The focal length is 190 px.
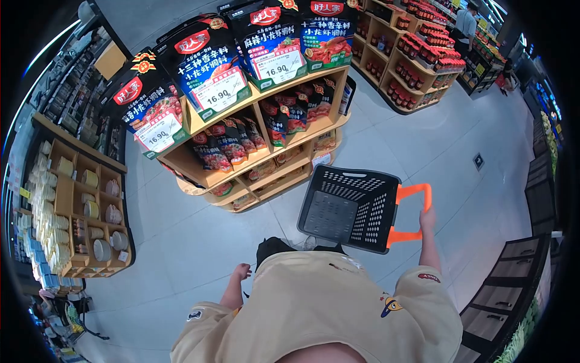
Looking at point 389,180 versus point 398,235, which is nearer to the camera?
point 398,235

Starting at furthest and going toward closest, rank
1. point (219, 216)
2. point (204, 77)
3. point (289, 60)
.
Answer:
1. point (219, 216)
2. point (289, 60)
3. point (204, 77)

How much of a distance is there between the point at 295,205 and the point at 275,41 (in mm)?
1220

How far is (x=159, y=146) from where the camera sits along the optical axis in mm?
455

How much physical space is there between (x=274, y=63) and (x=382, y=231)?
858 mm

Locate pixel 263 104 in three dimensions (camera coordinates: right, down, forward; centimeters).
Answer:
(-9.1, -31.9, 65.2)

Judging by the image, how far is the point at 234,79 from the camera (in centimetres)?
43.1

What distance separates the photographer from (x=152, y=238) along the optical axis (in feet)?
5.04

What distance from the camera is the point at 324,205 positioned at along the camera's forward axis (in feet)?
4.59

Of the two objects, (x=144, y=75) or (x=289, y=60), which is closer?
(x=144, y=75)

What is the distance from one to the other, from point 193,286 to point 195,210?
748mm

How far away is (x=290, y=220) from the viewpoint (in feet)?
4.75

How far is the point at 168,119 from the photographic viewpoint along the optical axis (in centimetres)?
40.9

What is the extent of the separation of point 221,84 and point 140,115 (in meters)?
0.25

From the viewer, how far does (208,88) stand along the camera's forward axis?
1.367 feet

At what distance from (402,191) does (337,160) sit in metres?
0.89

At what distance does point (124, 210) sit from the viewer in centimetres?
164.0

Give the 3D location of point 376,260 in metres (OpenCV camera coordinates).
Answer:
(0.754, 0.606, 1.359)

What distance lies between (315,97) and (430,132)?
1840mm

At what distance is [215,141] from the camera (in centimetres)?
68.7

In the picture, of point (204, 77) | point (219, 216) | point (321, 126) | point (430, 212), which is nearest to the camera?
point (204, 77)

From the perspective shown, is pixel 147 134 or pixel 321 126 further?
pixel 321 126

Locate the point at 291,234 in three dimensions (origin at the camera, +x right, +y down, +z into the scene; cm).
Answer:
(3.3, 36.0, 143.4)
